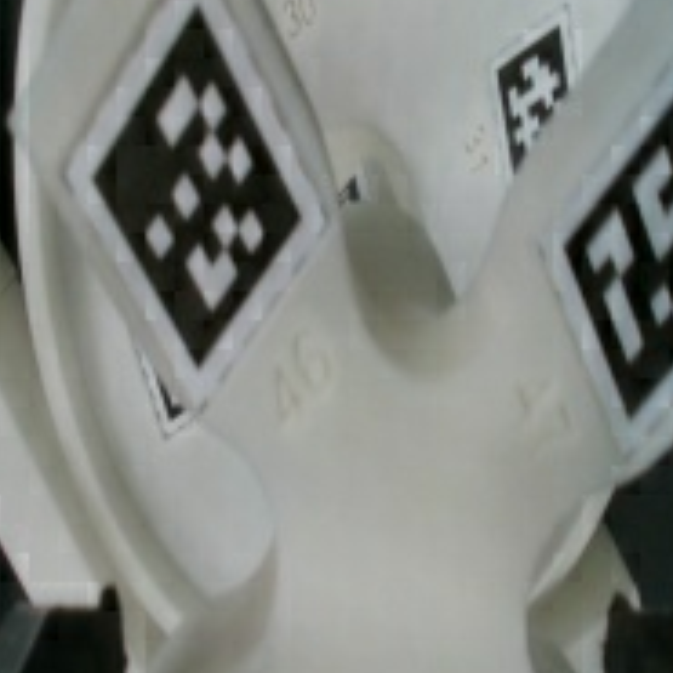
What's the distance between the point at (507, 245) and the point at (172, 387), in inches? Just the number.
2

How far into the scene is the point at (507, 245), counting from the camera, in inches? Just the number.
3

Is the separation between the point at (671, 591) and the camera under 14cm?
no

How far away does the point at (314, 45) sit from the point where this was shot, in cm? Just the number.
18

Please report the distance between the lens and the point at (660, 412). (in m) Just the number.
0.09

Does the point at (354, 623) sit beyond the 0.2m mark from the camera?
no

